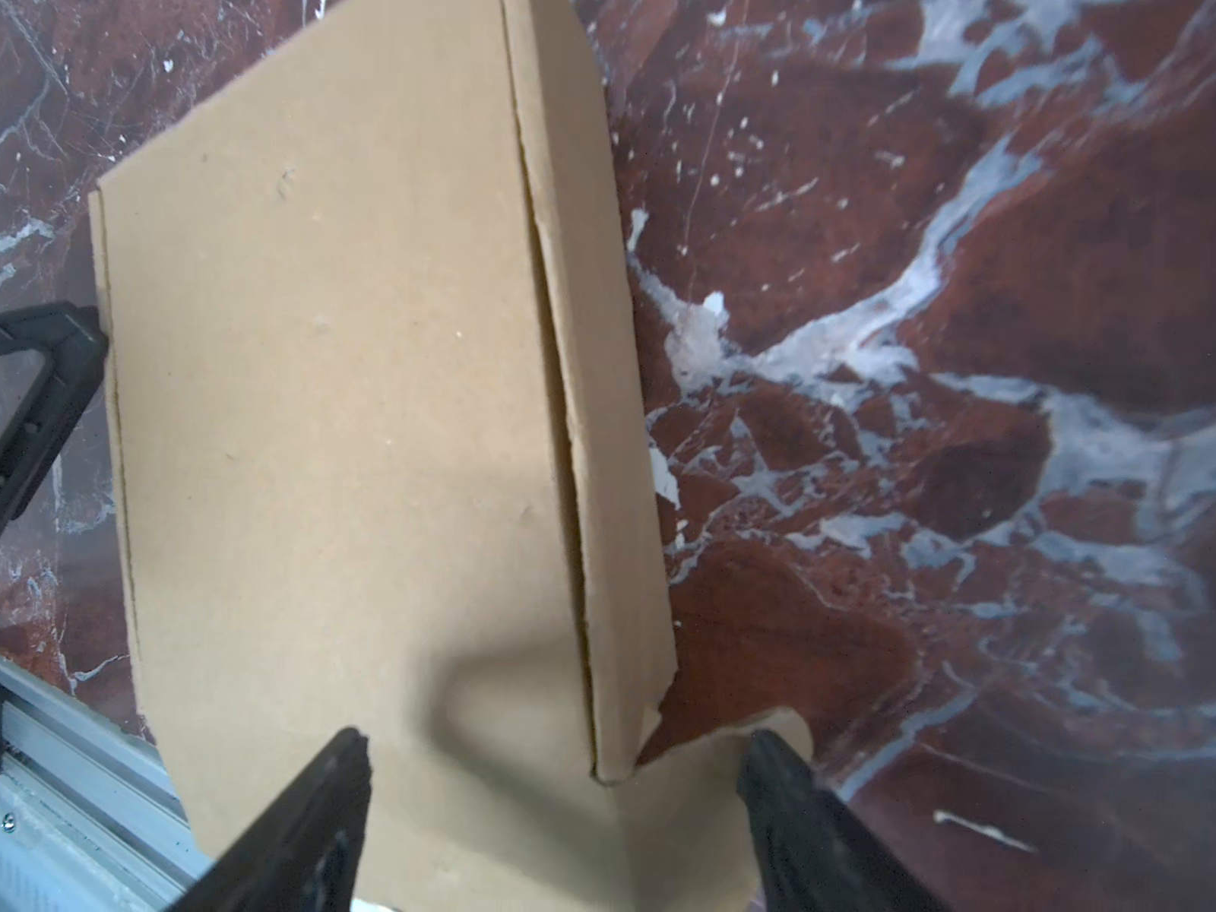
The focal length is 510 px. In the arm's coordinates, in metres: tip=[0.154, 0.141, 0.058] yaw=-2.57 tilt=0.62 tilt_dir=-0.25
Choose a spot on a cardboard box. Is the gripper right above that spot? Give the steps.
Cardboard box: pixel (393, 562)
Going straight down, the gripper lands at: (562, 741)
Offset right in the image: about -0.040 m
Offset up in the image: about 0.028 m
Image right, in the arm's axes = (cos(yaw), sin(yaw)) = (cos(-2.57), sin(-2.57)) = (-0.841, -0.541)
Image up, in the arm's axes = (-sin(yaw), cos(yaw)) = (0.541, -0.841)
Move = offset right * image right + offset up * image up = -0.040 * (-0.841, -0.541) + 0.028 * (0.541, -0.841) = (0.049, -0.002) m
Goal = tip + move = (0.154, 0.141) + (0.049, -0.002) = (0.203, 0.139) m
Distance to move = sqrt(0.049^2 + (-0.002)^2) = 0.049 m
Lined up (within 0.02 m)? 0.049 >= 0.02, so no
